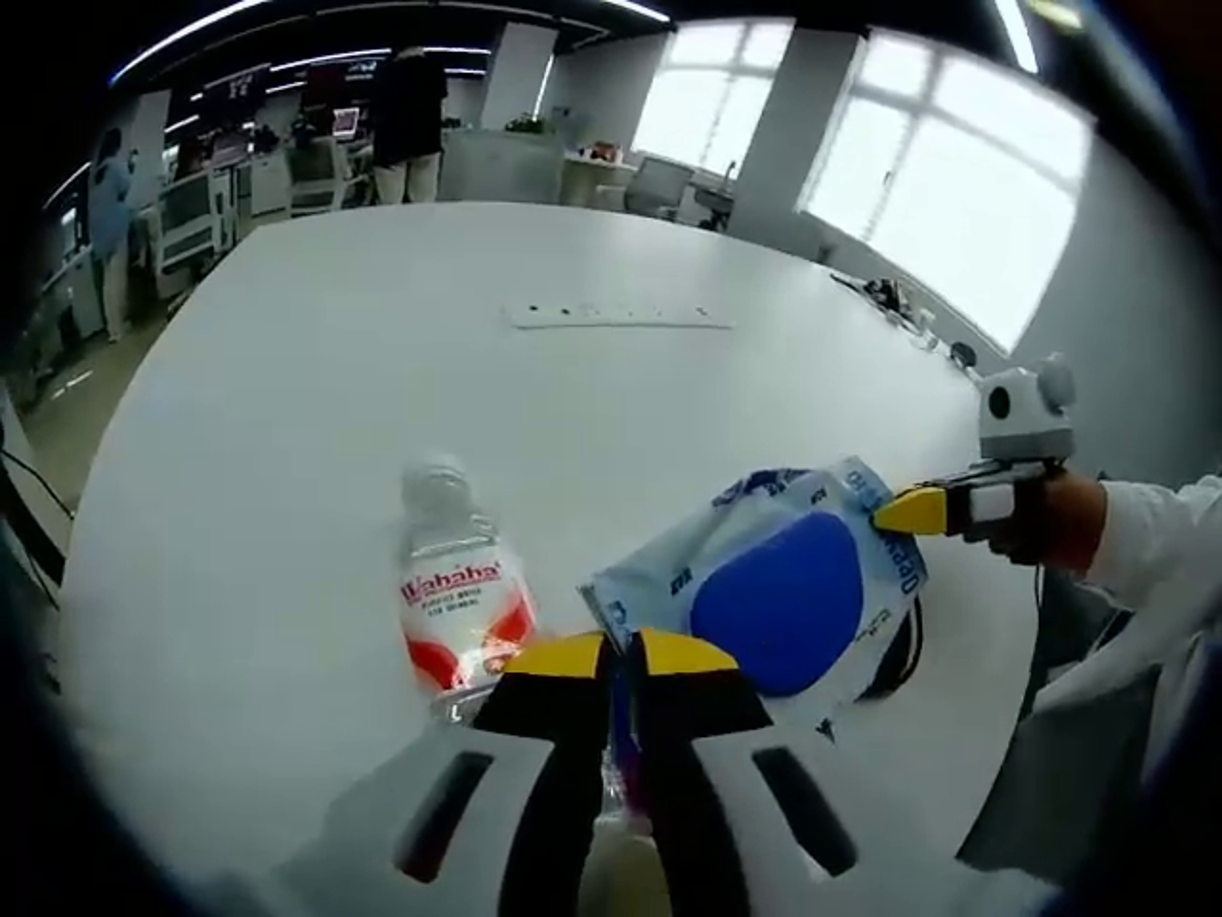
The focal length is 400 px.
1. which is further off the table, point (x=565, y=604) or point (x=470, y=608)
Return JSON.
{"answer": "point (x=470, y=608)"}
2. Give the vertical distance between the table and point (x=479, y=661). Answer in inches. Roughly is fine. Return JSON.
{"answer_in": 2}
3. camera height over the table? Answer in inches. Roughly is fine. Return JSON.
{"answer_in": 7}
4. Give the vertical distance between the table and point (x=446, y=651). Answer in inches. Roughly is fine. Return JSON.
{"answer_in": 2}
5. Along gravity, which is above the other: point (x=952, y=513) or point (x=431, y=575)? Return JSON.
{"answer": "point (x=952, y=513)"}
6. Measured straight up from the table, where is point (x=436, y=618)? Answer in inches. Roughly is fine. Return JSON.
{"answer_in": 2}
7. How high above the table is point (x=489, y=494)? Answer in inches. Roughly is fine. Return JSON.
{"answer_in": 0}
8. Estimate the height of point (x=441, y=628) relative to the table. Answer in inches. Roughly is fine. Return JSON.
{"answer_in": 2}
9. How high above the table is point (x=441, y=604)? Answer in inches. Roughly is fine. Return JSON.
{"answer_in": 2}
